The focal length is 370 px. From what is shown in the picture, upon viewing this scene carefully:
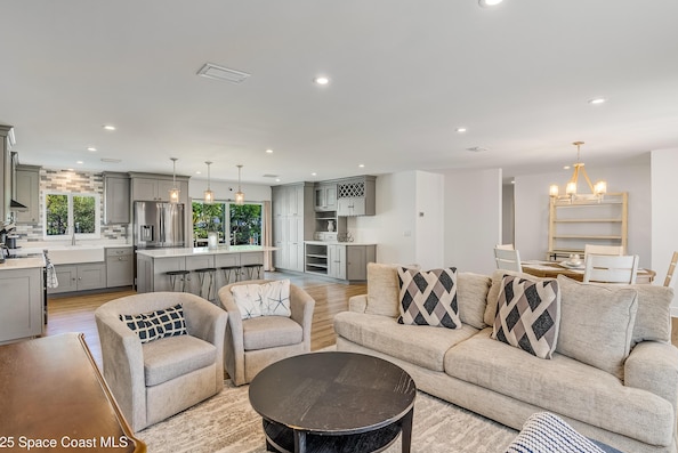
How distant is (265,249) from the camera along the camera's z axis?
6.55m

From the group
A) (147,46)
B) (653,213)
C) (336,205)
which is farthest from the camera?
(336,205)

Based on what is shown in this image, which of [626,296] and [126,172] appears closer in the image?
[626,296]

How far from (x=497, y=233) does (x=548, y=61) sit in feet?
19.3

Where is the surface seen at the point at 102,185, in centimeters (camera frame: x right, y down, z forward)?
(-499, -87, 768)

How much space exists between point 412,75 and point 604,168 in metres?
6.43

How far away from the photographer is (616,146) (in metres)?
5.01

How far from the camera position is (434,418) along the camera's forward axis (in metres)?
2.57

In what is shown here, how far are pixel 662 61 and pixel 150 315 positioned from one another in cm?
410

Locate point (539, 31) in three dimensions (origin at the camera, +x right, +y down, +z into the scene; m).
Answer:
(1.12, -1.09, 2.03)

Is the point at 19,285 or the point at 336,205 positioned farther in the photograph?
the point at 336,205

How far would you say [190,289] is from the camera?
593cm

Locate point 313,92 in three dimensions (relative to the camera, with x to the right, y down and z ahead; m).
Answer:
(-0.21, -1.09, 2.97)

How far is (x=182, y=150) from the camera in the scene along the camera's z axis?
525 centimetres

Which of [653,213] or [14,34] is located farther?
[653,213]

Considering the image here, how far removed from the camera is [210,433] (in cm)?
239

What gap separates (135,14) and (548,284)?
3035 mm

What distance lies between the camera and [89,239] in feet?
24.8

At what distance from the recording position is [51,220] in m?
7.23

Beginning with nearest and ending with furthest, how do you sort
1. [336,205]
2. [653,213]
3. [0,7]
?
[0,7] < [653,213] < [336,205]

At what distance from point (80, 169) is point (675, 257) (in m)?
9.52

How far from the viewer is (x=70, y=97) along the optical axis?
3060 mm

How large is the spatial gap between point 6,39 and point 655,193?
24.0 feet
